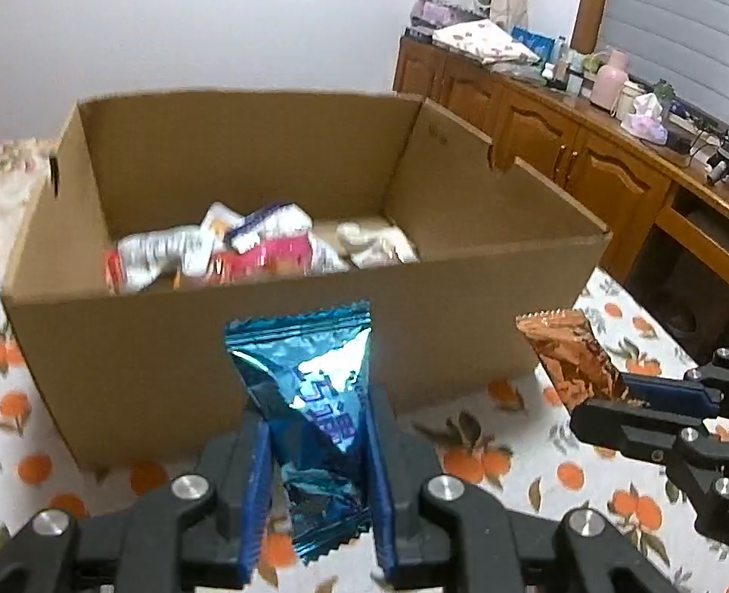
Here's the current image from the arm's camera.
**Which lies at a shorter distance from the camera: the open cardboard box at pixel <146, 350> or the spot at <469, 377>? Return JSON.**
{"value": "open cardboard box at pixel <146, 350>"}

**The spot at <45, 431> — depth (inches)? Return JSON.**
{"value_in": 8.3}

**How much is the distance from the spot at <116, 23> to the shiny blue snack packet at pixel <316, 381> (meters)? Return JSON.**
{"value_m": 2.040}

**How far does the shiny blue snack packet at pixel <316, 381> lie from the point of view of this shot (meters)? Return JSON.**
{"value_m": 0.108}

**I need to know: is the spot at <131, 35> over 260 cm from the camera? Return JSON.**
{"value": false}

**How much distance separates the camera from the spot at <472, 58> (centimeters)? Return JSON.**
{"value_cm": 168.7}

